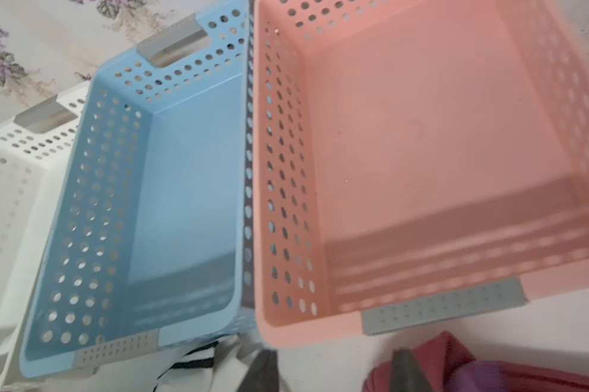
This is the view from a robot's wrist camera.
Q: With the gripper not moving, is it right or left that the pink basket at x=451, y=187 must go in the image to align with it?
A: left
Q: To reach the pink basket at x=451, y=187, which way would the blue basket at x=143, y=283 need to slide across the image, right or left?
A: right
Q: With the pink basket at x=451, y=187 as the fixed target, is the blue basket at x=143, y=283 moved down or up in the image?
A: up
